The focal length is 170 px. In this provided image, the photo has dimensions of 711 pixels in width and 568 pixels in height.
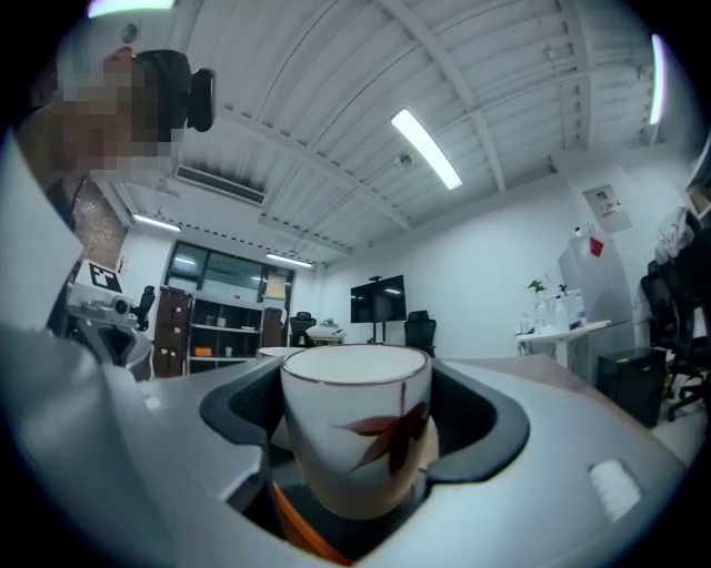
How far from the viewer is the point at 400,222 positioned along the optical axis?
2994 mm

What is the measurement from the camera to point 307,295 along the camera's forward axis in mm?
4863

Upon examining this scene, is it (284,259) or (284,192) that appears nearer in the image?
(284,192)

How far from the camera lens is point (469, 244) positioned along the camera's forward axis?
228.5 cm

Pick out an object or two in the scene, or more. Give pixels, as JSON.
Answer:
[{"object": "leaf-patterned cup", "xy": [358, 434]}]

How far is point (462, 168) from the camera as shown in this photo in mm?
1936

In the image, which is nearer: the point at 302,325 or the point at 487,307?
the point at 487,307

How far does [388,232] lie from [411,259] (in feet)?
3.203

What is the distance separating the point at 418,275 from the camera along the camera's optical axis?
2.830m

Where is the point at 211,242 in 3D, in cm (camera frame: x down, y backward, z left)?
(-99.7, -361.2, 394.1)

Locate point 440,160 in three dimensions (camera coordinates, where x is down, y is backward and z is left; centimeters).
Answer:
(-128.7, -147.7, -88.7)

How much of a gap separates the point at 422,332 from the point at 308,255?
12.320 ft

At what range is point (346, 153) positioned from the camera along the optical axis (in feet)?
6.244

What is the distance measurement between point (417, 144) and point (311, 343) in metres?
3.403

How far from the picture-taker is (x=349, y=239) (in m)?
3.996

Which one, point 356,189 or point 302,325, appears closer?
point 356,189

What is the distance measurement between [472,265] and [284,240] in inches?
159.79

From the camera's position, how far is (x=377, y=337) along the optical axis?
120.99 inches
